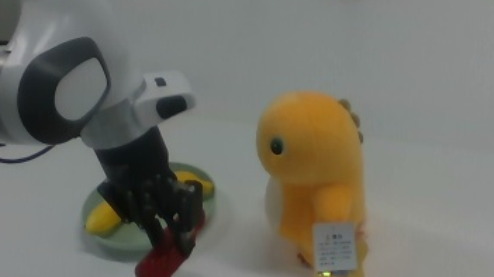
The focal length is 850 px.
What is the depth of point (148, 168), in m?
0.92
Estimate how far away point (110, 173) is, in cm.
92.9
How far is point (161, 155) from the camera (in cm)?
93.3
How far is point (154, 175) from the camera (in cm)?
93.0
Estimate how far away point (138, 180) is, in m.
0.93
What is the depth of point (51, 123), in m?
0.78
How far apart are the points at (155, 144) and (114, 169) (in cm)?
5.2
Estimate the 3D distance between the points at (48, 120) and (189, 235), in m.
0.28
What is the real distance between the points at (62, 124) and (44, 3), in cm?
11.7
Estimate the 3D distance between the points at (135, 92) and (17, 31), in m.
0.14
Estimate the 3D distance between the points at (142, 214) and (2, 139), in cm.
23.1
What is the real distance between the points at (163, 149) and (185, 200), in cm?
6.1
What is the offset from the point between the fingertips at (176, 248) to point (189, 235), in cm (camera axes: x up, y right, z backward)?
1.8, 1.7, 3.2
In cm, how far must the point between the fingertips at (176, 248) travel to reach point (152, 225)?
4.0
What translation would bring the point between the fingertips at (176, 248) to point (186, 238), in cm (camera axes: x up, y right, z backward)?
1.5, 1.4, 3.6
